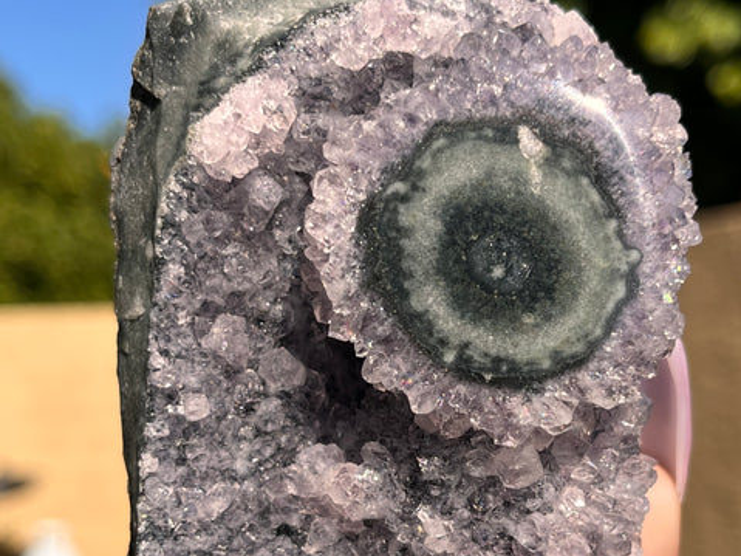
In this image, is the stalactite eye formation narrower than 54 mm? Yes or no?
yes

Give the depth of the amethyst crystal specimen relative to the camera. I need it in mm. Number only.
158

